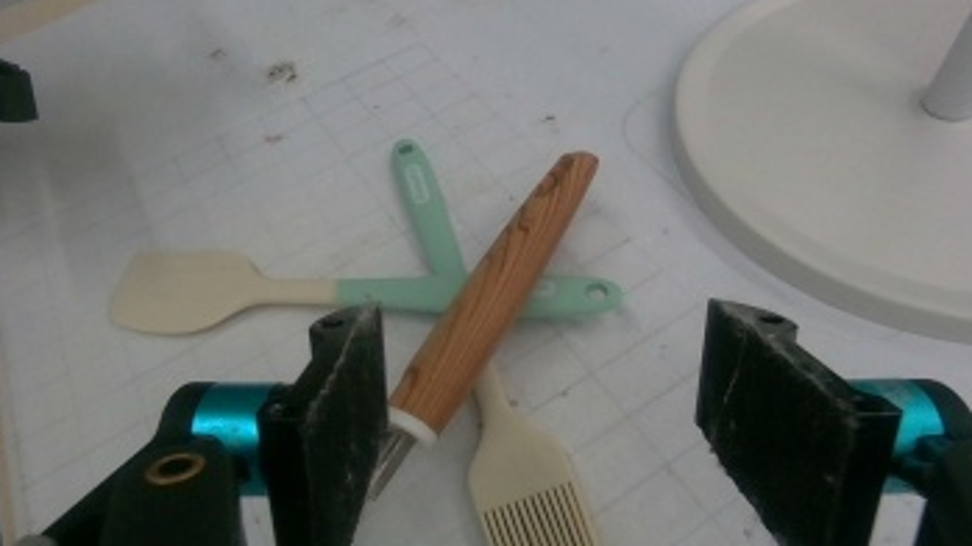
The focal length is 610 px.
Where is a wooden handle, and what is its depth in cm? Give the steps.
Pixel: (449, 357)
Opposite edges: (478, 271), (525, 301)
Size in the image = √((525 - 478)² + (301 - 271)²) = 56 px
Actual size ≈ 1.8 cm
Depth = focal length × actual size / size in the image = 610 × 1.8 / 56 = 19.6 cm
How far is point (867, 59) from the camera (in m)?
0.259
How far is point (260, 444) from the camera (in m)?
0.073
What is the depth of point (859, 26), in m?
0.272
